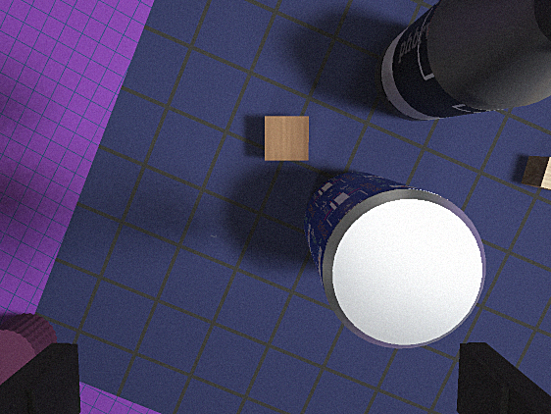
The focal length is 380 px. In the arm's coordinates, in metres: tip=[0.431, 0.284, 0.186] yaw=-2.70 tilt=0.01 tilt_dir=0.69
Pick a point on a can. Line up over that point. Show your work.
Can: at (394, 259)
Spot straight below the gripper: (271, 229)
Error right in the image ~ 0.054 m
Error up in the image ~ 0.012 m (as if seen from straight overhead; perspective puts the point's pixel below the landing spot)
Image right, in the arm's axes = (cos(yaw), sin(yaw)) = (cos(-2.70), sin(-2.70)) = (-0.904, -0.427)
Image up, in the arm's axes = (-sin(yaw), cos(yaw)) = (0.427, -0.904)
Move = error right * image right + error up * image up = 0.054 * (-0.904, -0.427) + 0.012 * (0.427, -0.904) = (-0.044, -0.034) m
Goal = tip + move = (0.431, 0.284) + (-0.044, -0.034) = (0.387, 0.250) m
Distance to move = sqrt((-0.044)**2 + (-0.034)**2) = 0.056 m
Lined up before the move (within 0.02 m)? 0.056 >= 0.02, so no
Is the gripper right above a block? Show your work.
Block: at (550, 174)
Spot straight below the gripper: (271, 229)
Error right in the image ~ 0.185 m
Error up in the image ~ 0.043 m
Image right, in the arm's axes = (cos(yaw), sin(yaw)) = (cos(-2.70), sin(-2.70)) = (-0.904, -0.427)
Image up, in the arm's axes = (-sin(yaw), cos(yaw)) = (0.427, -0.904)
Move = error right * image right + error up * image up = 0.185 * (-0.904, -0.427) + 0.043 * (0.427, -0.904) = (-0.149, -0.118) m
Goal = tip + move = (0.431, 0.284) + (-0.149, -0.118) = (0.282, 0.166) m
Distance to move = sqrt((-0.149)**2 + (-0.118)**2) = 0.190 m
Lined up (within 0.02 m)? 0.190 >= 0.02, so no
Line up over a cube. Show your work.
Cube: at (286, 137)
Spot straight below the gripper: (271, 229)
Error right in the image ~ 0.010 m
Error up in the image ~ 0.066 m
Image right, in the arm's axes = (cos(yaw), sin(yaw)) = (cos(-2.70), sin(-2.70)) = (-0.904, -0.427)
Image up, in the arm's axes = (-sin(yaw), cos(yaw)) = (0.427, -0.904)
Move = error right * image right + error up * image up = 0.010 * (-0.904, -0.427) + 0.066 * (0.427, -0.904) = (0.019, -0.064) m
Goal = tip + move = (0.431, 0.284) + (0.019, -0.064) = (0.450, 0.220) m
Distance to move = sqrt(0.019**2 + (-0.064)**2) = 0.067 m
Lined up before the move (within 0.02 m)? 0.067 >= 0.02, so no
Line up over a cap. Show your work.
Cap: at (12, 346)
Spot straight below the gripper: (271, 229)
Error right in the image ~ -0.175 m
Error up in the image ~ -0.076 m
Image right, in the arm's axes = (cos(yaw), sin(yaw)) = (cos(-2.70), sin(-2.70)) = (-0.904, -0.427)
Image up, in the arm's axes = (-sin(yaw), cos(yaw)) = (0.427, -0.904)
Move = error right * image right + error up * image up = -0.175 * (-0.904, -0.427) + (-0.076) * (0.427, -0.904) = (0.126, 0.143) m
Goal = tip + move = (0.431, 0.284) + (0.126, 0.143) = (0.557, 0.427) m
Distance to move = sqrt(0.126**2 + 0.143**2) = 0.191 m
Lined up before the move (within 0.02 m)? 0.191 >= 0.02, so no
